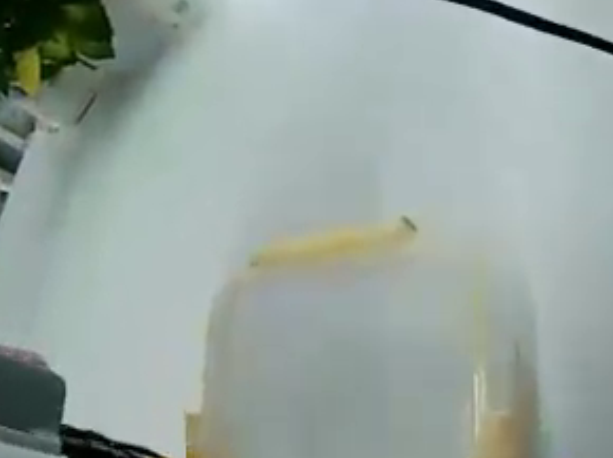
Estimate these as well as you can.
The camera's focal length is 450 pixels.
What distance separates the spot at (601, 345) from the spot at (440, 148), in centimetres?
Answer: That's roughly 13.1 centimetres.
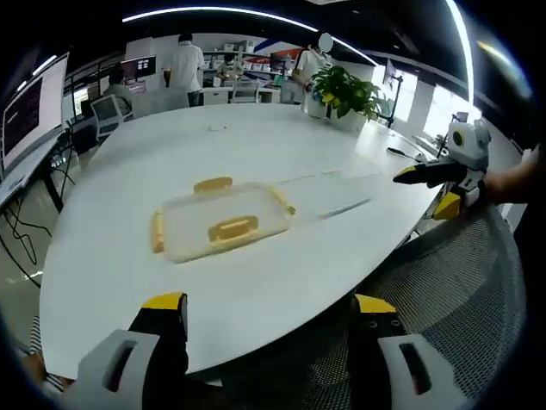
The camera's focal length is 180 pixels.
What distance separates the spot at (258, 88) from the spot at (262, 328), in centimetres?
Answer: That's roughly 378.1 centimetres.
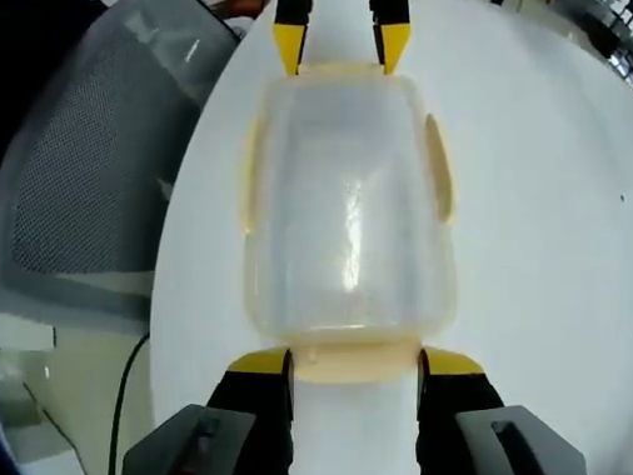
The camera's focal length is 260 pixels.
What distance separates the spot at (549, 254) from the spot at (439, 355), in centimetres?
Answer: That's roughly 20.6 centimetres.
